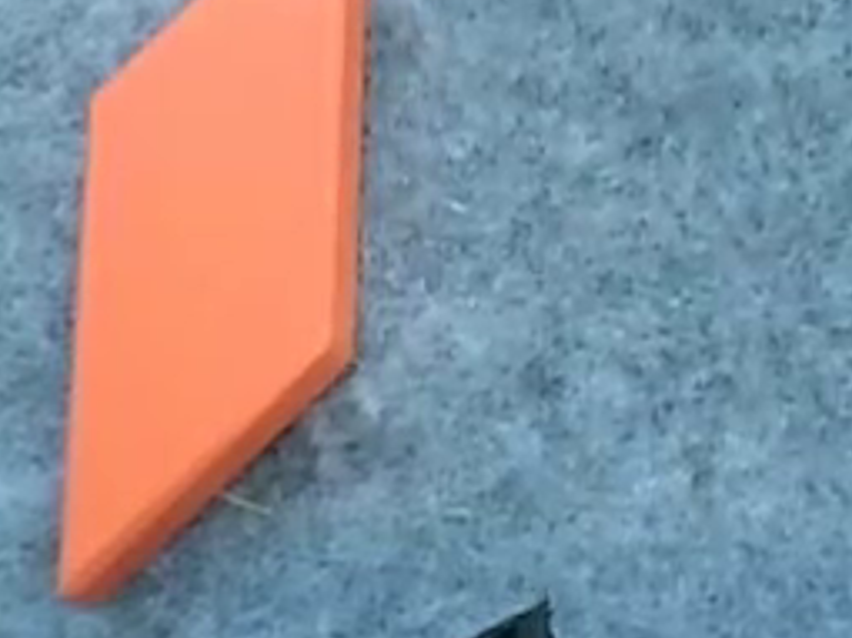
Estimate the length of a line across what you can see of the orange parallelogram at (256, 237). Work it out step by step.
Actual size ≈ 2.6 cm
Edges: (81, 226), (358, 244)
Apparent size = √((358 − 81)² + (244 − 226)²) = 278 px
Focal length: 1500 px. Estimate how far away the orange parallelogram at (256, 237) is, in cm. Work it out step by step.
Distance = focal length × actual size / apparent size = 1500 × 2.6 / 278 = 14.0 cm
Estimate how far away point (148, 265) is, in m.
0.141
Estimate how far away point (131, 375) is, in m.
0.139
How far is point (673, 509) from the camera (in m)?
0.139
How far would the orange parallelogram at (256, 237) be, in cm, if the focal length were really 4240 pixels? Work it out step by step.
Distance = focal length × actual size / apparent size = 4240 × 2.6 / 278 = 39.7 cm
